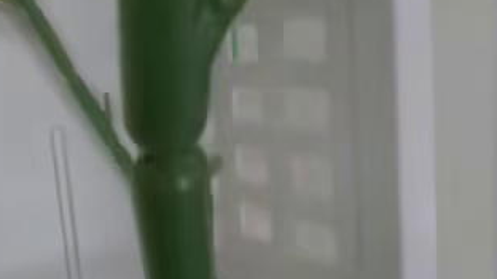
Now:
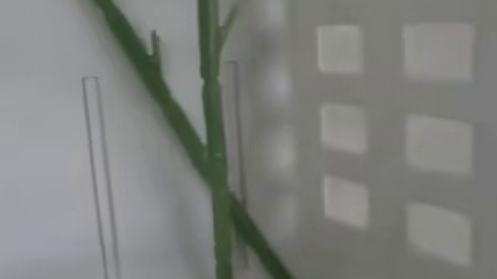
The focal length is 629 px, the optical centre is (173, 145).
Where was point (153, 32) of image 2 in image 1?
[106, 94]
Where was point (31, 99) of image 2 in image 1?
[12, 145]
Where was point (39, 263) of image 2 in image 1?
[17, 271]
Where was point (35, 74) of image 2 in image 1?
[16, 126]
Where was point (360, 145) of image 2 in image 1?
[263, 178]
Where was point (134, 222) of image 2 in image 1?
[92, 239]
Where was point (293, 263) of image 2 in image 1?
[219, 272]
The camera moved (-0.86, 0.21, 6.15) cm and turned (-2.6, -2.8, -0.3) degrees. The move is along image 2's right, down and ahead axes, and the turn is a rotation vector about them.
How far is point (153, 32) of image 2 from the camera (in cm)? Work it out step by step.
Same point in image 1: (106, 94)
Lens distortion: small
With the camera's turn undone = (106, 94) rotated by (2.6, 2.8, 0.3) degrees = (137, 65)
Disparity in y = 65 − 32 = 33 px
Pixels from centre = 65 − 145 = -80 px
Depth = (focal length × move down − pixels from centre × move ahead) ÷ disparity = (629 × 0.21 − (-80) × 6.15) ÷ 33 = (132.09 − (-492)) ÷ 33 = 624.09 ÷ 33 = 18.9 cm
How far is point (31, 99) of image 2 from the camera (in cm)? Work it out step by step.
Same point in image 1: (12, 145)
Lens distortion: small
With the camera's turn undone = (12, 145) rotated by (2.6, 2.8, 0.3) degrees = (44, 116)
Disparity in y = 116 − 99 = 17 px
Pixels from centre = 116 − 145 = -29 px
Depth = (focal length × move down − pixels from centre × move ahead) ÷ disparity = (629 × 0.21 − (-29) × 6.15) ÷ 17 = (132.09 − (-178.35)) ÷ 17 = 310.44 ÷ 17 = 18.3 cm
